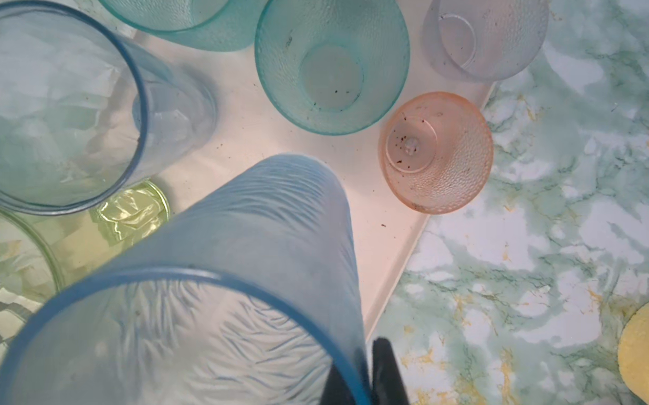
Operator: Find which of the spot at pixel (x=566, y=108) and the spot at pixel (x=127, y=388) lies farther from the camera.
Robot: The spot at pixel (x=566, y=108).
Operator: Say the depth of the spot at pixel (x=203, y=62). Use cm. Roughly is fine. Write numbers in words.
Robot: Twenty-eight centimetres.
Operator: Which one is farther, camera-wise: the spot at pixel (x=487, y=348) or the spot at pixel (x=390, y=388)?
Robot: The spot at pixel (x=487, y=348).
Operator: Could you estimate how far the spot at pixel (x=246, y=103) is from the camera? Use cm. Roughly is fine. Write numbers in words.
Robot: Twenty-nine centimetres.
Operator: Give me the range from the camera to the spot at pixel (x=576, y=213). Use cm. Roughly is fine. Write numbers in words.
Robot: Thirty-one centimetres.
Operator: Give an estimate of the distance between the spot at pixel (x=203, y=62) and the spot at pixel (x=246, y=103). Use cm. Roughly is fine. Write numbers in words.
Robot: Four centimetres.
